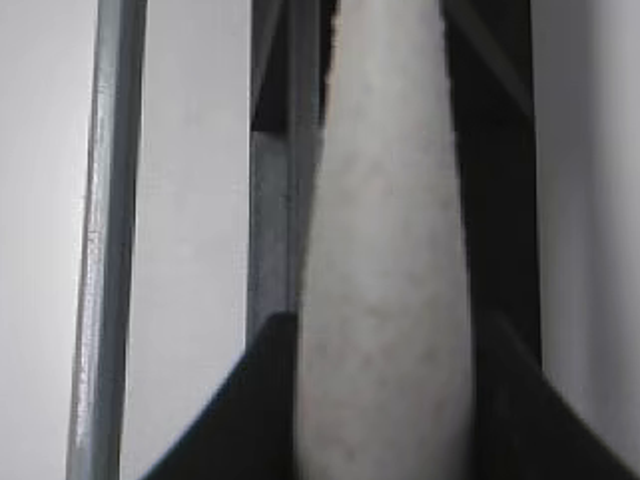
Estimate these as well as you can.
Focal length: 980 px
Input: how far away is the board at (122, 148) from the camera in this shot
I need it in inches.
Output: roughly 10.8 in
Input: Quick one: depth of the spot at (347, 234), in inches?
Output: roughly 3.9 in
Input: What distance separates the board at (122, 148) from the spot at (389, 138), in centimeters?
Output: roughly 18.2 cm
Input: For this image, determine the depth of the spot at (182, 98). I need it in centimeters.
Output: roughly 27.6 cm
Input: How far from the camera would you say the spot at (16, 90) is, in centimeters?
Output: roughly 27.5 cm
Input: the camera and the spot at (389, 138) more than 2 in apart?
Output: yes
